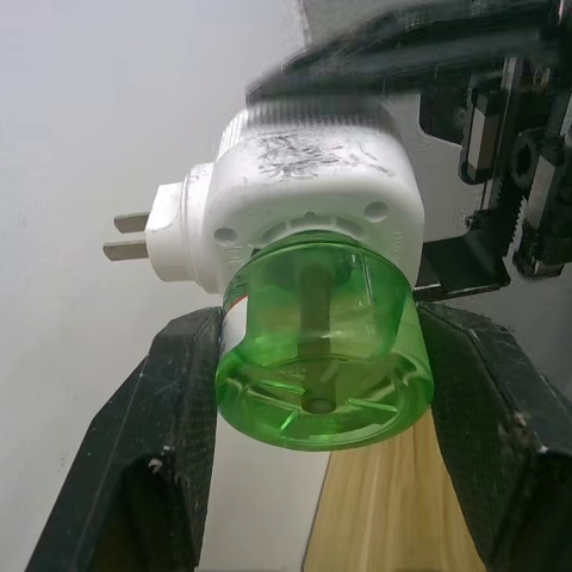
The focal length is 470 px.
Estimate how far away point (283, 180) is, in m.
0.09
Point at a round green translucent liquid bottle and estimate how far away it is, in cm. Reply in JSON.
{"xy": [324, 368], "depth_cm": 7.9}
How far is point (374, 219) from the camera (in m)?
0.09
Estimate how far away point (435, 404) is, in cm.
8.6
